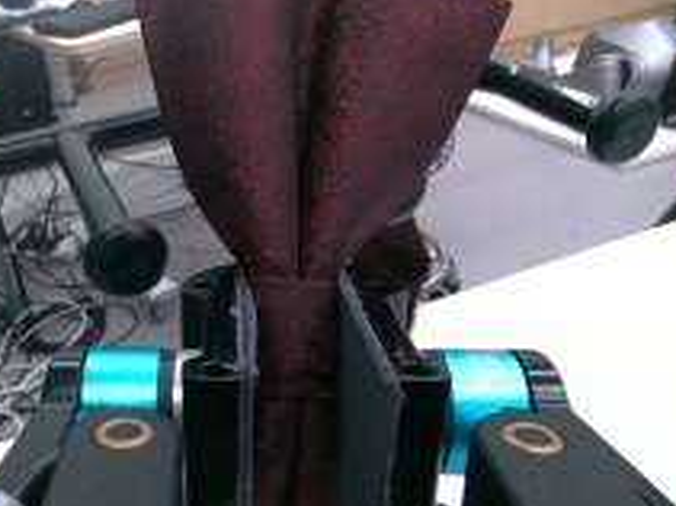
Operator: the camera and the spot at pixel 629,379 more than 50 cm apart?
Robot: No.
Operator: Does the dark red cloth located at 312,116 fall at a range of less than 5 cm from the camera?
Robot: No.
Operator: Say the depth of the spot at pixel 575,488. (Unit: cm)
Robot: 6
